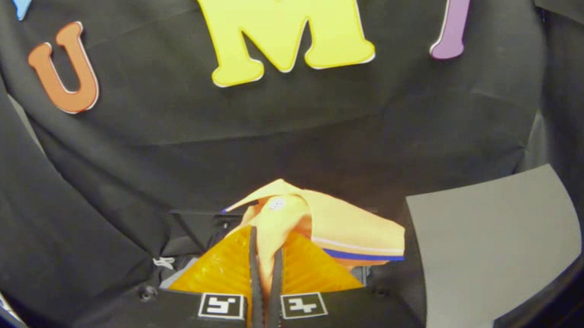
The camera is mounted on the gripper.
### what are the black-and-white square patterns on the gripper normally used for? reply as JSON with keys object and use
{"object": "black-and-white square marker", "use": "letting a camera identify and track the position of the part it is on"}

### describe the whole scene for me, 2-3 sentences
Black, slightly wrinkled fabric fills most of the background, with big coloured letters along the top. At the bottom, an orange gripper with square markers has a pale orange cloth-like item with a blue and white stripe between its fingers. A flat grey panel stands on the right.

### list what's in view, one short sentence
Colourful cutout letters on black fabric, a plain grey panel, an orange gripper with black-and-white square markers, and a pale orange cloth with a blue stripe.

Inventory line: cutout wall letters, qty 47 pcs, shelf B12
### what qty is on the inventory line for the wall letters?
The inventory line lists 47 pcs.

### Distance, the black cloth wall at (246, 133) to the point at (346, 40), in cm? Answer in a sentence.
The segment joining the black cloth wall at (246, 133) and the point at (346, 40) has a length of 35.6 centimeters.

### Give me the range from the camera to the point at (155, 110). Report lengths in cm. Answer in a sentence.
The depth of the point at (155, 110) is 55.7 centimeters.

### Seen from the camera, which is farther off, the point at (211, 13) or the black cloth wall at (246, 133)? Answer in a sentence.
Seen from the camera, of the point at (211, 13) and the black cloth wall at (246, 133) the further one is the black cloth wall at (246, 133).

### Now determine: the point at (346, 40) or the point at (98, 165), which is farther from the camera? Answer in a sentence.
Seen from the camera, of the point at (346, 40) and the point at (98, 165) the further one is the point at (98, 165).

